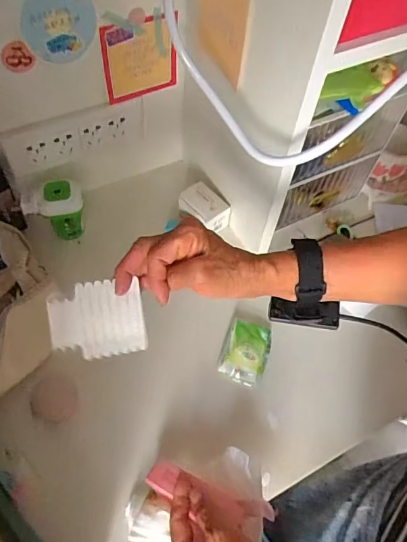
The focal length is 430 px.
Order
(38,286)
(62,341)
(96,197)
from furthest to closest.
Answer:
(96,197) → (38,286) → (62,341)

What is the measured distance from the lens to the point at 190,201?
2.047 feet

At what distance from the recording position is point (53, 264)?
2.166 feet

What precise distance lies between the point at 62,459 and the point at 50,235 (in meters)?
0.32

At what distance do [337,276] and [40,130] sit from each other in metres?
0.40

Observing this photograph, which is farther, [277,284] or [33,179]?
[33,179]

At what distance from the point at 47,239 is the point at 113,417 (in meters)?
0.28

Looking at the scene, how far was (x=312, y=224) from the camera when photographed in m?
0.67

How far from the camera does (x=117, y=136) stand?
0.61 metres

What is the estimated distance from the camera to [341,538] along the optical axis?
0.64 metres

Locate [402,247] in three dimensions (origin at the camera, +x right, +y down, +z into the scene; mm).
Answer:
(170, -20, 372)

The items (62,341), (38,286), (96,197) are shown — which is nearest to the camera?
(62,341)

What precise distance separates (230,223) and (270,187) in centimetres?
13.6

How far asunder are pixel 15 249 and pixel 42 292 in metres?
0.08

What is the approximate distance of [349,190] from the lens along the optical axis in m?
0.70

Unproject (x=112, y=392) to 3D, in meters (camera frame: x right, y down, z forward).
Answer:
(-0.120, 0.159, 0.565)

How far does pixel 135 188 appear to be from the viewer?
679 mm

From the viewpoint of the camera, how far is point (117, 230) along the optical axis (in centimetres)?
69.0

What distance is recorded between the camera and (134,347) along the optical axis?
0.39m

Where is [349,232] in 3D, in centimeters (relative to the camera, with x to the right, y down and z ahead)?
(22.2, -5.8, 66.3)

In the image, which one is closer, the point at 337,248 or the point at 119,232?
the point at 337,248

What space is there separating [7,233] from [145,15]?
317mm

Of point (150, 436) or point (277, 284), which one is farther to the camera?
point (150, 436)
